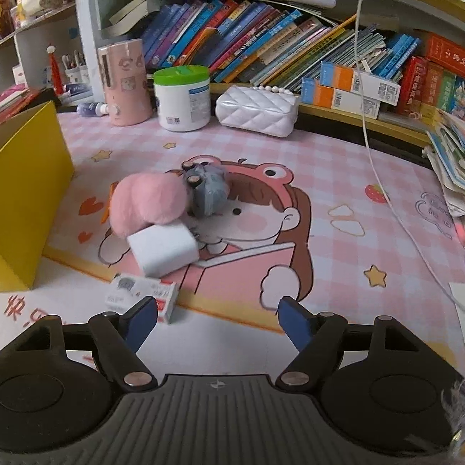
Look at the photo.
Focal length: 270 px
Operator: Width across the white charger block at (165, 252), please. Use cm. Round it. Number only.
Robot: 5
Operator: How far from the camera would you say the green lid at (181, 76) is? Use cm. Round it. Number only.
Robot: 35
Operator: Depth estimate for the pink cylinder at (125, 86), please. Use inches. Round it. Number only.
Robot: 16
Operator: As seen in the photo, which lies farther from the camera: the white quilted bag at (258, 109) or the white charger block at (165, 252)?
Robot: white quilted bag
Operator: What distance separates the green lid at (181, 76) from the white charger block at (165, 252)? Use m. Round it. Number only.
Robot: 0.29
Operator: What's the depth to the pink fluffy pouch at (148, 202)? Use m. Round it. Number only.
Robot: 0.22
